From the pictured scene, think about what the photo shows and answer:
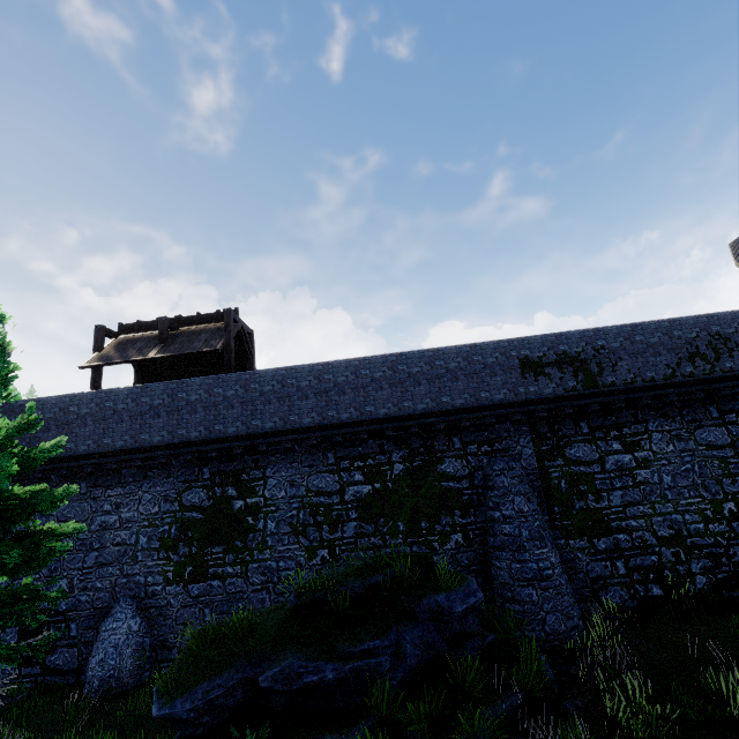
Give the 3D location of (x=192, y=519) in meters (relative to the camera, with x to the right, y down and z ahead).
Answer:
(-6.87, 5.79, 14.31)

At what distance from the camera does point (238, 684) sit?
7.97 m

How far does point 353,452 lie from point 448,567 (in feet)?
17.7

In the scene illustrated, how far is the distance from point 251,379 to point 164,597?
8620mm

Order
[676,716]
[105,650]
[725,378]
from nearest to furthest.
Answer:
[676,716]
[105,650]
[725,378]

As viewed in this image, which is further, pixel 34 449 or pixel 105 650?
pixel 105 650

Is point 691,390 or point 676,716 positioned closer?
point 676,716

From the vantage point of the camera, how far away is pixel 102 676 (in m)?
12.1

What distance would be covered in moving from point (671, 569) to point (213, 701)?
1497 cm

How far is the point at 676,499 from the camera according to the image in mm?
13633

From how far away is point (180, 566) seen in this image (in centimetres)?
1391

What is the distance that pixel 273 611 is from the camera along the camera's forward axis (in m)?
10.4

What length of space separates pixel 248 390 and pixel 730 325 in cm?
1932

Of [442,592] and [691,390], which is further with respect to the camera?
[691,390]

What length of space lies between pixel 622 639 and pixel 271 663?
1051 cm

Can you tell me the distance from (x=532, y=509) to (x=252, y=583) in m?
10.5

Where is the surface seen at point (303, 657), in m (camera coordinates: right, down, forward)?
(-1.43, 6.21, 7.96)

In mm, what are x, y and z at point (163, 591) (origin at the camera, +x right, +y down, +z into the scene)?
(-7661, 8262, 13734)

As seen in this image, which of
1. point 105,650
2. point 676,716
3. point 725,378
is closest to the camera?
point 676,716

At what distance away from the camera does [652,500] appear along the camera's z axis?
13664mm

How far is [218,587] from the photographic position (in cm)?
1368

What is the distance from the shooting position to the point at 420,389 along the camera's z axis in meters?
14.6

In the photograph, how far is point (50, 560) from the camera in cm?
734
